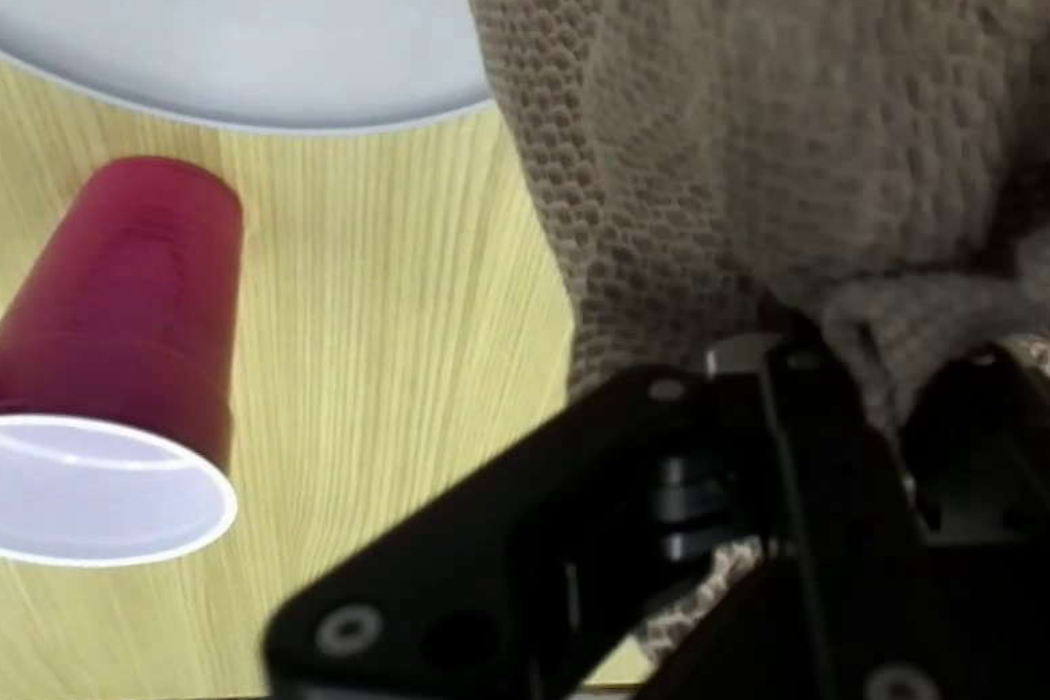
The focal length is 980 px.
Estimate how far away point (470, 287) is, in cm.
43.0
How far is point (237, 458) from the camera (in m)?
0.511
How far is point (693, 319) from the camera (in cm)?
15.4
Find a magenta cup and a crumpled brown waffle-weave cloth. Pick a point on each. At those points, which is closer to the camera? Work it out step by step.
Magenta cup: at (108, 317), depth ≈ 29.9 cm
Crumpled brown waffle-weave cloth: at (851, 6), depth ≈ 13.1 cm
Depths: 13.1 < 29.9
Closer to the camera: crumpled brown waffle-weave cloth
